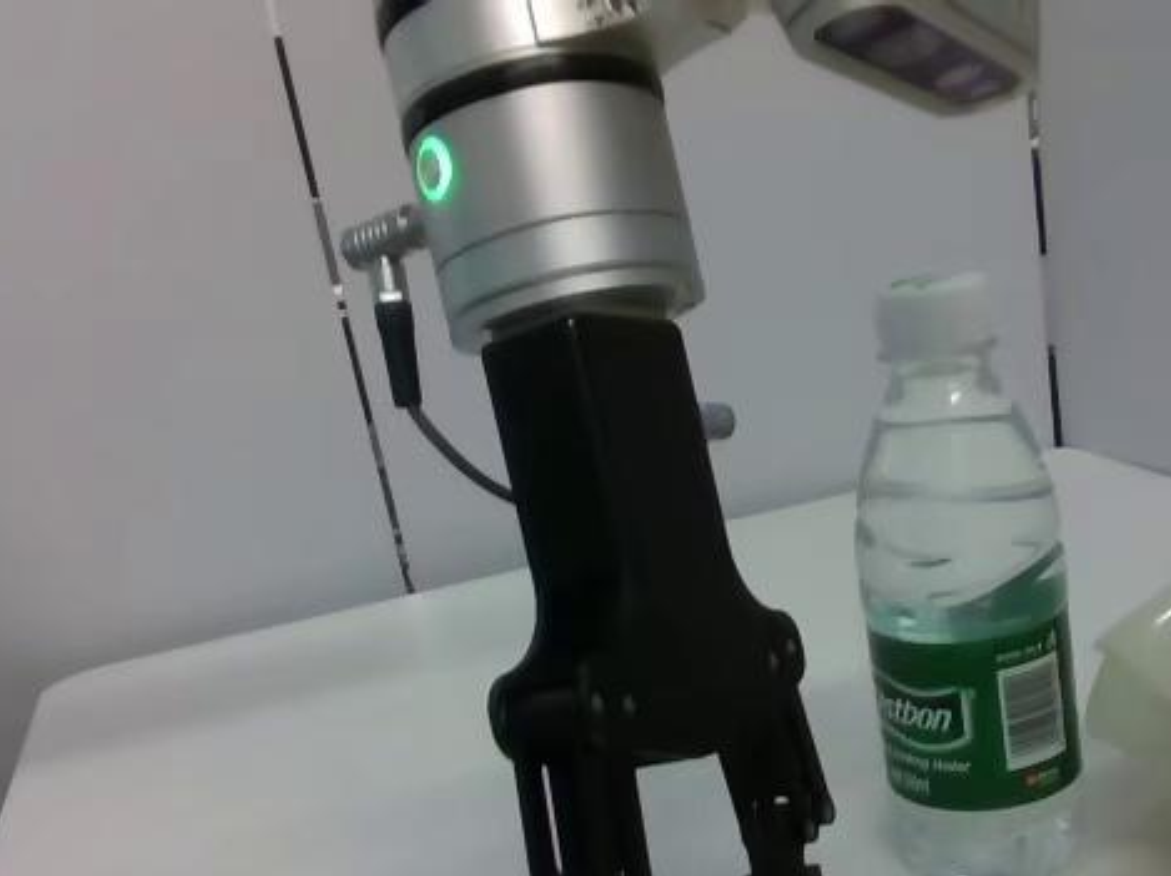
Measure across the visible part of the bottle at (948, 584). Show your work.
True size ≈ 5.7 cm
Edges: (862, 595), (1065, 570)
Size in the image = √((1065 - 862)² + (595 - 570)²) = 205 px
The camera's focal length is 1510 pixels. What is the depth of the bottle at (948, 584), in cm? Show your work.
Distance = focal length × true size / size in the image = 1510 × 5.7 / 205 = 42.0 cm
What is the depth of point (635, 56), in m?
0.31
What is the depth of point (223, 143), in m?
0.75
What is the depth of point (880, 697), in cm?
45.2
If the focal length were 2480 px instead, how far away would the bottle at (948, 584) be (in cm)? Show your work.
Distance = focal length × true size / size in the image = 2480 × 5.7 / 205 = 69.0 cm
